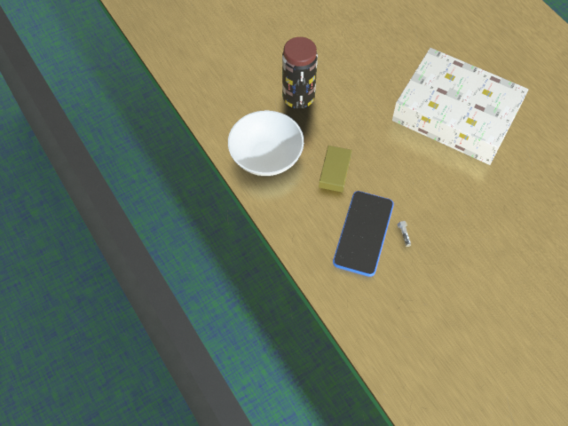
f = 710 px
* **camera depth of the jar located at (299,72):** 1.32 metres
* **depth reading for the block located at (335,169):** 1.33 metres
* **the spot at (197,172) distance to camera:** 2.06 metres
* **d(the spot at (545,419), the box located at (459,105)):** 0.58 metres
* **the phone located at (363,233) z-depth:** 1.28 metres
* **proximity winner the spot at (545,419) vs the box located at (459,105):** the spot at (545,419)
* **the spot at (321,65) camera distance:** 1.47 metres
